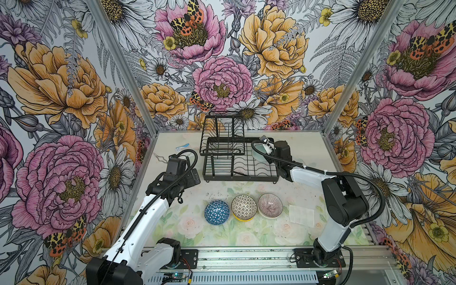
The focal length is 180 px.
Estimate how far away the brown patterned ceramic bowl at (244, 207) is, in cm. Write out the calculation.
Opposite edges: (231, 207), (256, 207)
Actual span ≈ 11.9 cm
Apparent span = 256 - 231 = 25 px
Depth = focal length × actual span / apparent span = 180 × 11.9 / 25 = 85.7 cm
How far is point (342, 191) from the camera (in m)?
0.548
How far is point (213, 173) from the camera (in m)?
0.924
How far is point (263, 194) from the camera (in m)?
0.861
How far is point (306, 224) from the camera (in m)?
0.852
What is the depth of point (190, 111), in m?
1.159
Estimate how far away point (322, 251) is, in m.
0.657
